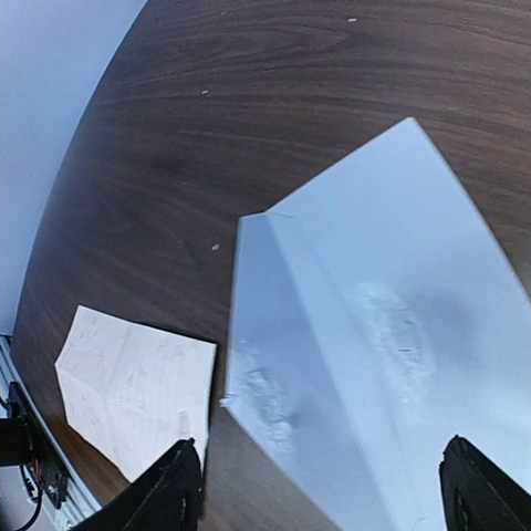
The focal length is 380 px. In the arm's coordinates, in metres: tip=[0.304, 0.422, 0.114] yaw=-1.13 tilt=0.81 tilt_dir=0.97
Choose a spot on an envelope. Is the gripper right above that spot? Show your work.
Envelope: at (387, 336)
Spot straight below the gripper: (412, 413)
Gap right in the image ~ -0.013 m
Gap up in the image ~ 0.041 m
Image right, in the arm's axes = (cos(yaw), sin(yaw)) = (cos(-1.13), sin(-1.13)) = (0.427, -0.904)
Image up, in the arm's axes = (-sin(yaw), cos(yaw)) = (0.904, 0.427)
Move = gap right * image right + gap up * image up = -0.013 * (0.427, -0.904) + 0.041 * (0.904, 0.427) = (0.032, 0.029) m
New position = tip + move = (0.304, 0.422) + (0.032, 0.029) = (0.336, 0.451) m
Length of the move = sqrt(0.032**2 + 0.029**2) = 0.043 m
Lined up (within 0.02 m)? 0.043 >= 0.02, so no
